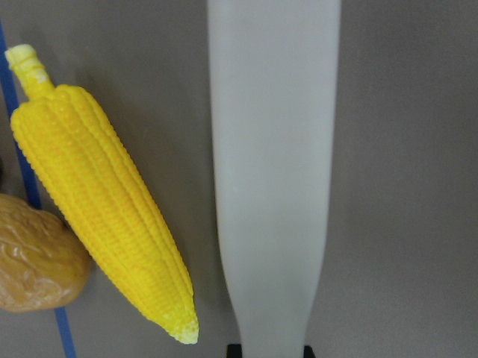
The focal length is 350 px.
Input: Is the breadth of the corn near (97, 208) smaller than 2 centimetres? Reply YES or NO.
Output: NO.
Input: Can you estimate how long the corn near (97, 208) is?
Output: Along its longest axis, the corn near (97, 208) measures 21.1 centimetres.
